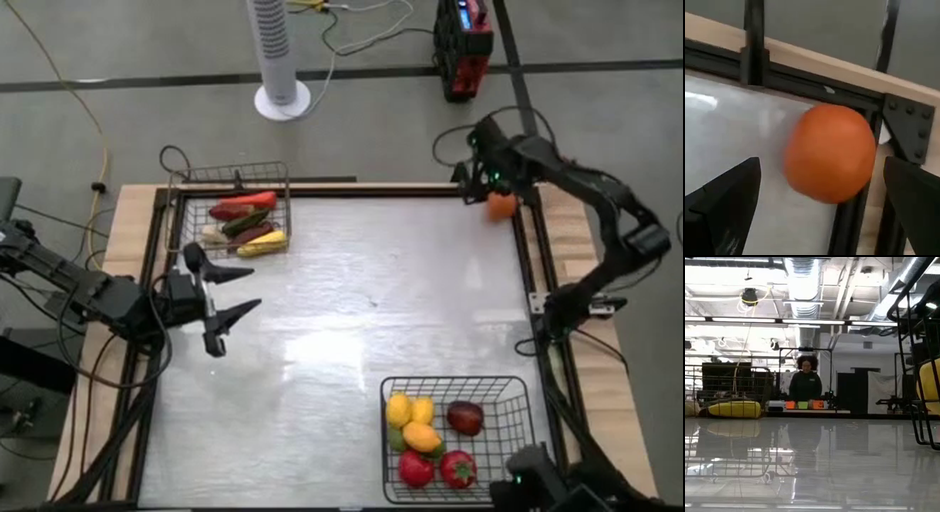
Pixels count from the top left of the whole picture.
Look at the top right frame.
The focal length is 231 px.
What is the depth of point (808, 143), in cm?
16.6
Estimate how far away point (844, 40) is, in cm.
24.6
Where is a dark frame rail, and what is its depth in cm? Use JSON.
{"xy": [752, 50], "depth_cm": 17.8}
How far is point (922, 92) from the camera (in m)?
0.261
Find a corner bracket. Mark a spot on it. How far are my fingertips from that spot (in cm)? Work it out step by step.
Where the fingertips would meet: at (824, 167), depth ≈ 10.9 cm
Corner bracket: at (908, 131), depth ≈ 22.9 cm
Ahead = object depth − fingertip depth = 22.9 − 10.9 = 12.0 cm
Right of the fingertips ≈ 9.5 cm
Down from the fingertips ≈ -1.5 cm
Straight-line distance = √(ahead² + right² + down²) = √(12.0² + 9.5² + (-1.5)²) = 15.4 cm
